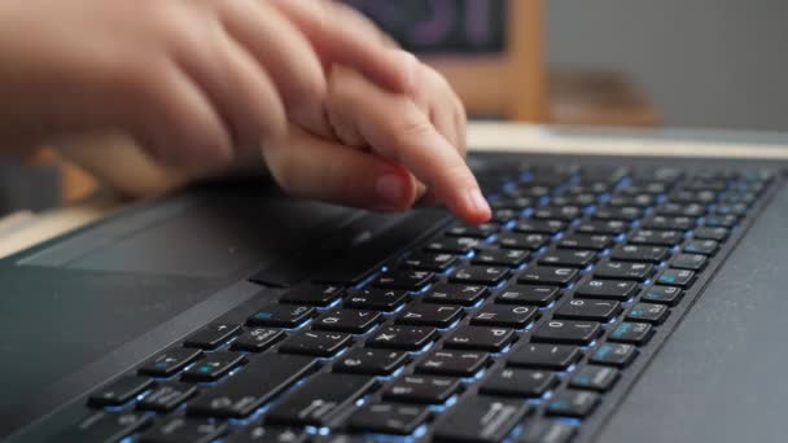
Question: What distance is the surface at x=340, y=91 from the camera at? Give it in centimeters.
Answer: Close to 46.0 cm.

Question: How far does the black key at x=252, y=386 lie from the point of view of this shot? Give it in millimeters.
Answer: Estimated at 351 mm.

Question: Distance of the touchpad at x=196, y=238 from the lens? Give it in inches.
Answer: Close to 18.4 in.

